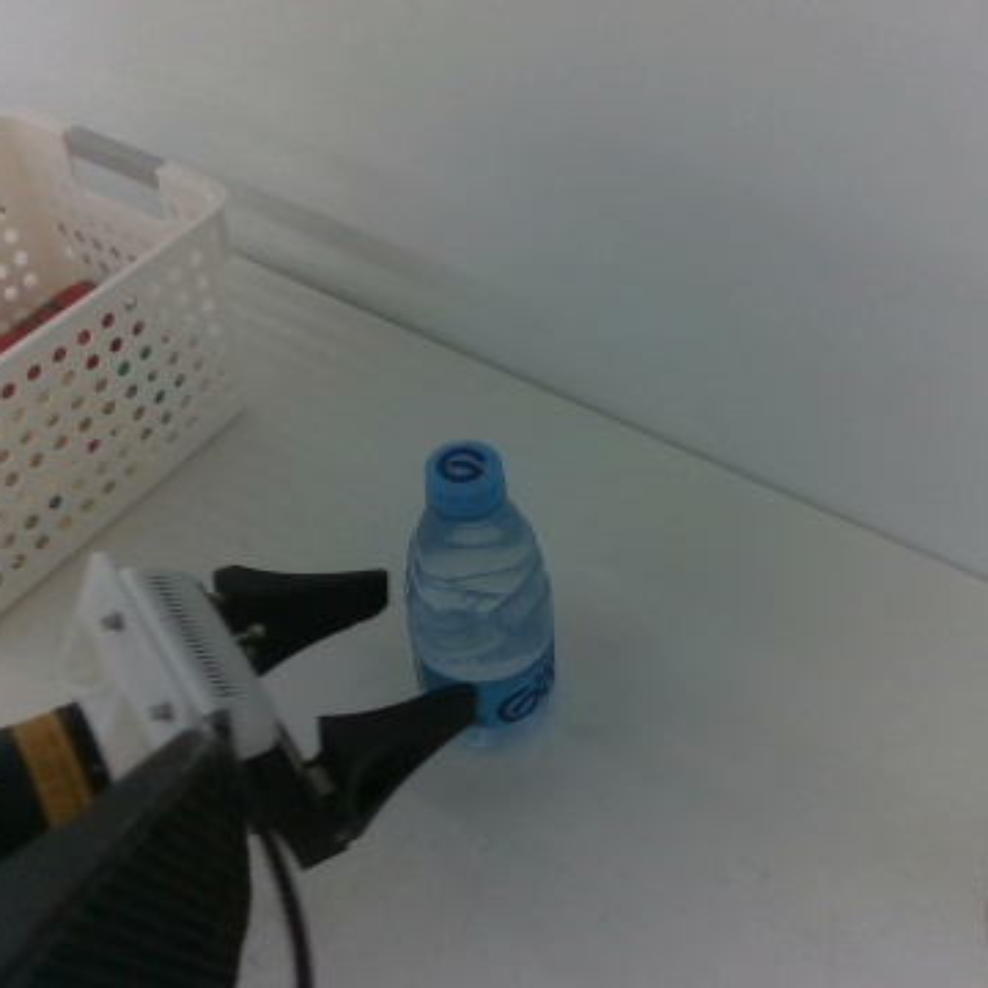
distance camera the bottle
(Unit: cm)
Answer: 51.4 cm.
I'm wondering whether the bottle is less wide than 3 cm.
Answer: No.
